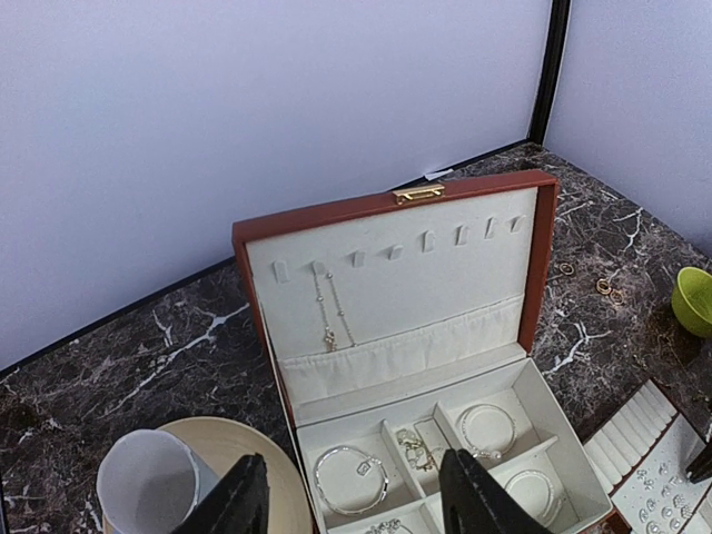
If the beige plate at pixel 220,442 were pushed a little toward the right edge of the frame, would it get farther from the centre?
No.
Were the box lid moved across to the gripper's other side, would it appear left of the gripper in the image?
Yes.
In the camera's view, would moving the gripper a little to the left bring it sideways nearer to the box lid?
No.
